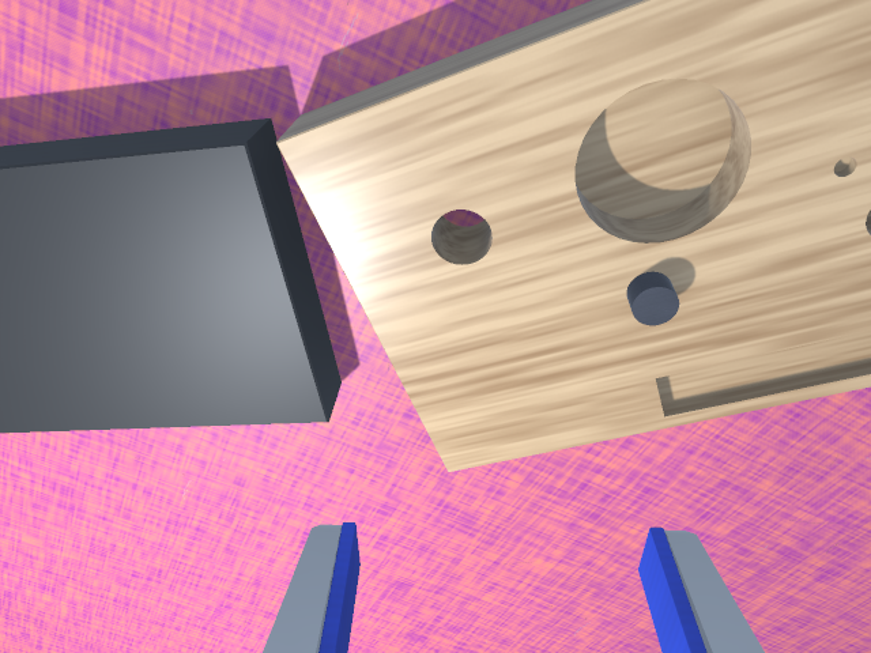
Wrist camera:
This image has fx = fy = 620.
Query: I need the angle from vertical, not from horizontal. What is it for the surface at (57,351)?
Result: ~90 degrees.
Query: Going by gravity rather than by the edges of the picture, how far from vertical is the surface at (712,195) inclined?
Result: ~0 degrees.
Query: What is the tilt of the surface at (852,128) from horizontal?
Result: ~0 degrees.
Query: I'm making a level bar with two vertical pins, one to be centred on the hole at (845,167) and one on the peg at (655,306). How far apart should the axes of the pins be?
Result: ~0.070 metres.
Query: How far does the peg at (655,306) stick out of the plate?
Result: ~0.011 metres.
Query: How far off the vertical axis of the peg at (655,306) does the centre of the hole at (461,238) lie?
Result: ~0.071 metres.
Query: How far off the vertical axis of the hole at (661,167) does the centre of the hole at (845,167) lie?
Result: ~0.056 metres.
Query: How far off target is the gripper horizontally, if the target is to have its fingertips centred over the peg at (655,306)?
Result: ~0.059 metres.
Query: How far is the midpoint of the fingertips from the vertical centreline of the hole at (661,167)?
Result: ~0.058 metres.
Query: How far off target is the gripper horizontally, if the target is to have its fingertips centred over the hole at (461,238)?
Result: ~0.013 metres.
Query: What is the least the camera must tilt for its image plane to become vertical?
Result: ~55 degrees.
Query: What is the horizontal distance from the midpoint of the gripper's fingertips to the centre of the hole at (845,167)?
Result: ~0.111 metres.
